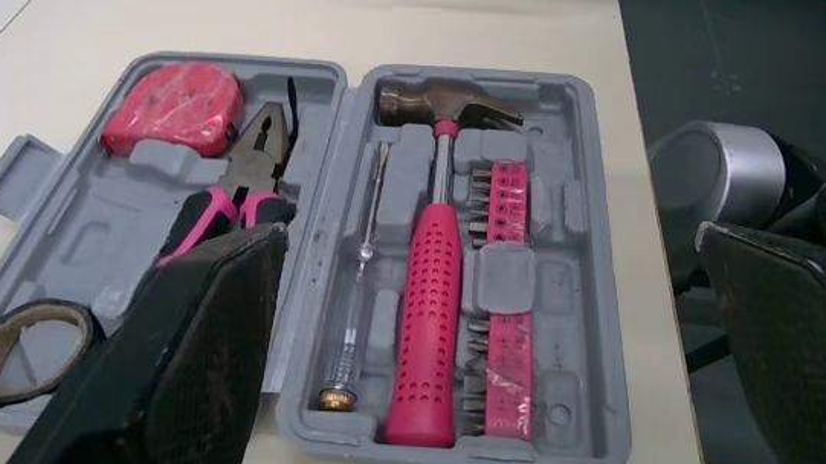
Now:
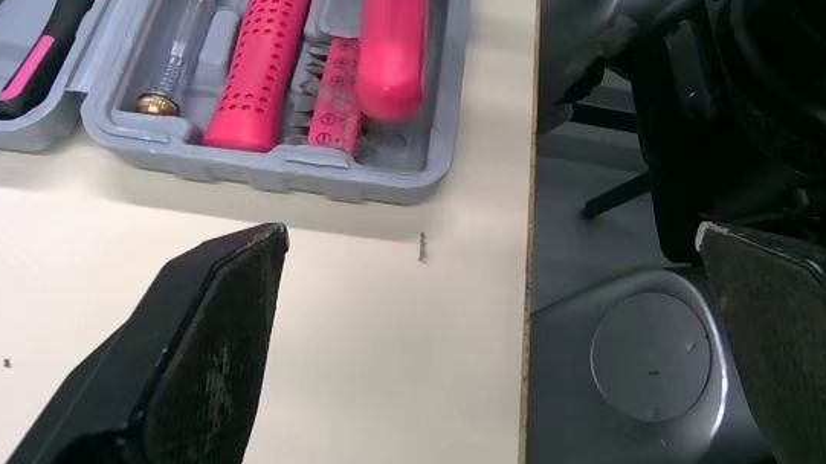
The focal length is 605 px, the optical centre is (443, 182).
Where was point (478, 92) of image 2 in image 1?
[628, 349]
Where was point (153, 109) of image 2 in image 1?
[335, 403]
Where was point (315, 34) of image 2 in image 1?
[472, 310]
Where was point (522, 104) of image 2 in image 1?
[672, 358]
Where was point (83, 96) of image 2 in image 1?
[276, 397]
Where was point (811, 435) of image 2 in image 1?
on the gripper
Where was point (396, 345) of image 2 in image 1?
out of view
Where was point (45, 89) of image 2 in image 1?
hidden
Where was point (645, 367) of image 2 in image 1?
out of view
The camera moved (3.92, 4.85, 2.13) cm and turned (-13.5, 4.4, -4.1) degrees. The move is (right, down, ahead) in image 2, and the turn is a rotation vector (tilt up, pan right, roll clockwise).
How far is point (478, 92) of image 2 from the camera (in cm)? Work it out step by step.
Match in image 1: (628, 349)
Lens distortion: small
Corrected for the turn = (628, 349) rotated by (13.5, -4.4, 4.1) degrees = (566, 211)
Parallax in y = 211 − 92 = 119 px
Pixels from centre = 211 − 182 = 29 px
Depth = (focal length × move down − pixels from centre × move ahead) ÷ parallax = (605 × 4.85 − 29 × 2.13) ÷ 119 = (2934.25 − 61.77) ÷ 119 = 2872.48 ÷ 119 = 24.1 cm
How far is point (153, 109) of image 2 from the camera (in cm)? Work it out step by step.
Match in image 1: (335, 403)
Lens distortion: small
Corrected for the turn = (335, 403) rotated by (13.5, -4.4, 4.1) degrees = (283, 245)
Parallax in y = 245 − 109 = 136 px
Pixels from centre = 245 − 182 = 63 px
Depth = (focal length × move down − pixels from centre × move ahead) ÷ parallax = (605 × 4.85 − 63 × 2.13) ÷ 136 = (2934.25 − 134.19) ÷ 136 = 2800.06 ÷ 136 = 20.6 cm
